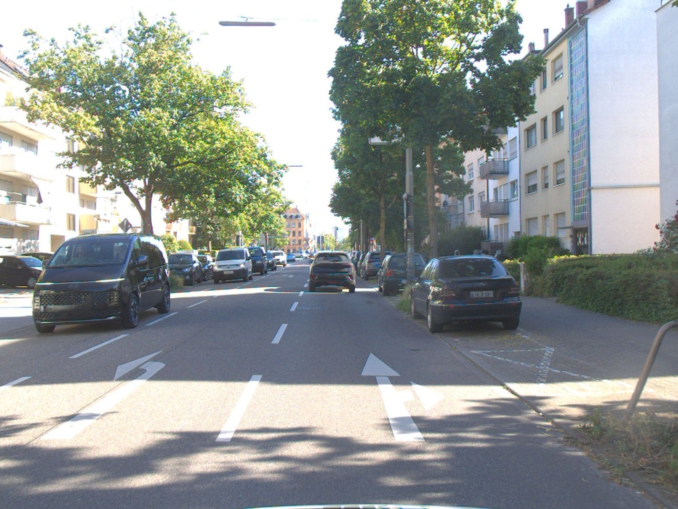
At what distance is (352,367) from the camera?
916 centimetres

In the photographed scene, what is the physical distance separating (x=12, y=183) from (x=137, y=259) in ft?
104

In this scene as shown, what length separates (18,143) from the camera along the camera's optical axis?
43031mm

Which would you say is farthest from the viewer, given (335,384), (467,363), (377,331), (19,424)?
(377,331)

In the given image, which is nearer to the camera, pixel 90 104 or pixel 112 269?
pixel 112 269

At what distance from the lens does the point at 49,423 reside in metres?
6.14

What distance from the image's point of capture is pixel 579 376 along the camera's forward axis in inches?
329

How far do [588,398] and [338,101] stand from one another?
10822 mm

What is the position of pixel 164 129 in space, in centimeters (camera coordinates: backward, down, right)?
(-2857, -497, -729)

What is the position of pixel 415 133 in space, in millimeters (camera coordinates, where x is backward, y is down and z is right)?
(-15307, -2577, 1704)

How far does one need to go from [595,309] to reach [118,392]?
38.8 feet

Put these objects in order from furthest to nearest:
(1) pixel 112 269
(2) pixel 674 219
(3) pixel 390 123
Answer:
(2) pixel 674 219 > (3) pixel 390 123 > (1) pixel 112 269

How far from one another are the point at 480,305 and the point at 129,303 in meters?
7.06

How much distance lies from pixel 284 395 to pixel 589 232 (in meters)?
29.2

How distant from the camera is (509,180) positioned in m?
48.5

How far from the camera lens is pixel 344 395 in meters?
7.32

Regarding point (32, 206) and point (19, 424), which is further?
point (32, 206)

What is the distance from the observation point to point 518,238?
4316 cm

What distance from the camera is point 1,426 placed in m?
6.13

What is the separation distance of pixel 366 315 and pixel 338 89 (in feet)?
17.3

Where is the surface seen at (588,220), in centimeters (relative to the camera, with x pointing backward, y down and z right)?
(-3370, -161, 1232)

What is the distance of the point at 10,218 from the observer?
3976cm

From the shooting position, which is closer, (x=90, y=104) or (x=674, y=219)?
(x=674, y=219)
